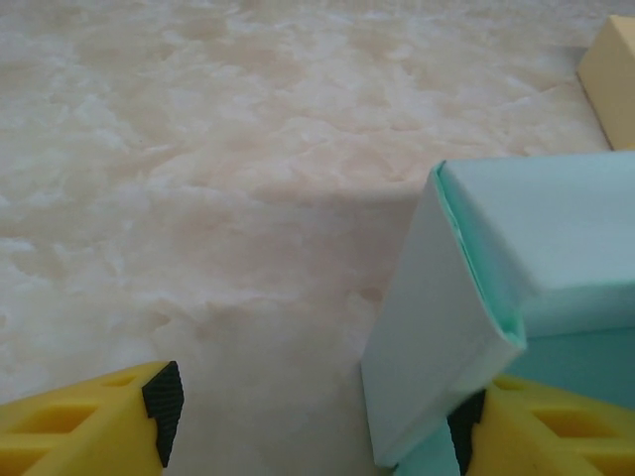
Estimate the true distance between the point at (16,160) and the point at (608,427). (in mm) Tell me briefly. Between the point at (16,160) and the point at (608,427), the distance is 274 mm.
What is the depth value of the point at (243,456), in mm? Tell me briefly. The point at (243,456) sits 141 mm from the camera.
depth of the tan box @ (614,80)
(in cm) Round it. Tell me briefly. The camera is separated from the tan box @ (614,80) by 25 cm.
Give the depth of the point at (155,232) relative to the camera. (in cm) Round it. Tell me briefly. The point at (155,232) is at a depth of 19 cm.
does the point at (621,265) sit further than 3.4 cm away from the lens Yes
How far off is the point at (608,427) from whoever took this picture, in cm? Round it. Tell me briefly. Relative to the camera, the point at (608,427) sits at a depth of 6 cm.
